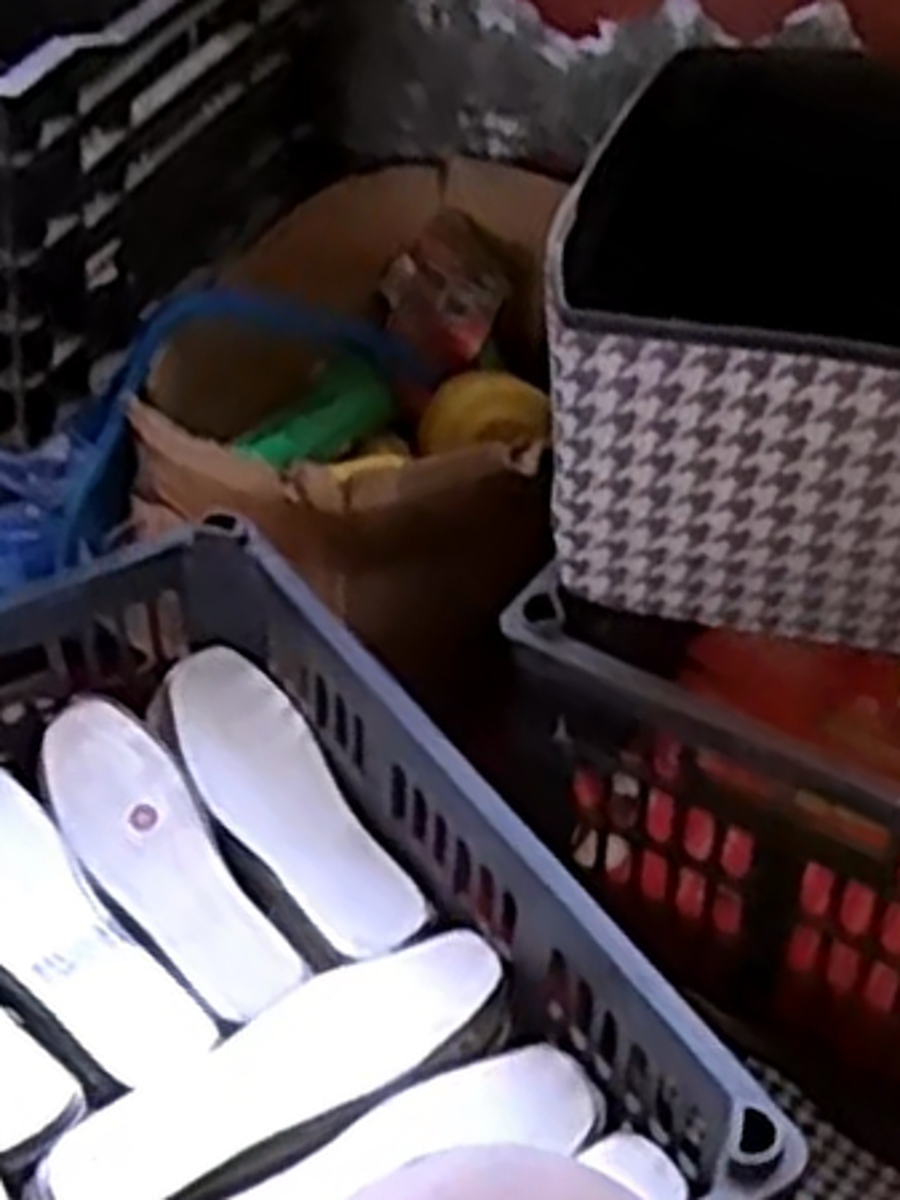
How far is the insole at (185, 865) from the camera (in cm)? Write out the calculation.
Opposite edges: (63, 708), (261, 1012)
True span: about 18.9 cm
Span in the image = sqrt((261 - 63)^2 + (1012 - 708)^2) = 363 px
Focal length: about 1740 px
Distance = focal length * true span / span in the image = 1740 * 18.9 / 363 = 90.6 cm
